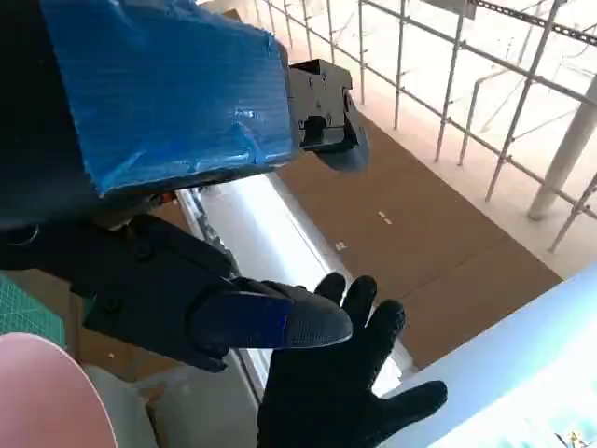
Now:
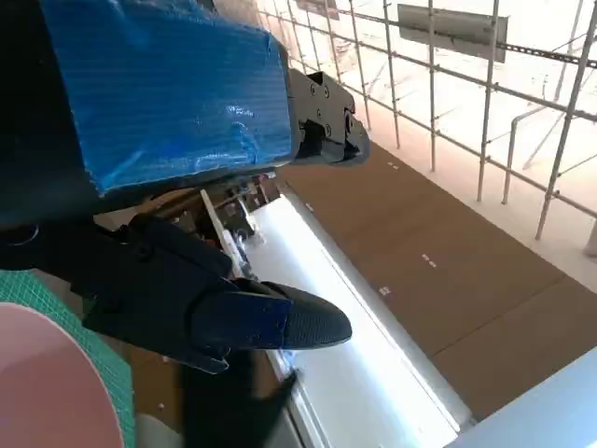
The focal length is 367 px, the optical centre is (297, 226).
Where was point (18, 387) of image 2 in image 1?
out of view
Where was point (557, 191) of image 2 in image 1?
[509, 156]
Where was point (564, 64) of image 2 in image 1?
[531, 27]
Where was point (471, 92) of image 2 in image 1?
[439, 49]
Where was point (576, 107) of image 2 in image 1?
[537, 72]
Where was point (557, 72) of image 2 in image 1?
[523, 34]
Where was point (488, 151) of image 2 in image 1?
[449, 112]
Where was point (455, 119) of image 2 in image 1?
[421, 76]
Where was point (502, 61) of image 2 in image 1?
[472, 17]
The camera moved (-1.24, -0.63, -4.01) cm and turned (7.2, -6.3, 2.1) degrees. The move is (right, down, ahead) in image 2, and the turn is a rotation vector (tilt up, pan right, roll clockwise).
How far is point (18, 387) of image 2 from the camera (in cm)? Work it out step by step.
Same point in image 1: out of view, so can't triangulate
Depth ≈ 30.8 cm
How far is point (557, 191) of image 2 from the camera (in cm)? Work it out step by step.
Same point in image 1: (509, 156)
Lens distortion: small
With the camera's turn undone = (509, 156) rotated by (-7.2, 6.3, -2.1) degrees = (560, 191)
Parallax in x = 560 − 557 = 3 px, too small to triangulate
Depth ≈ 251.0 cm
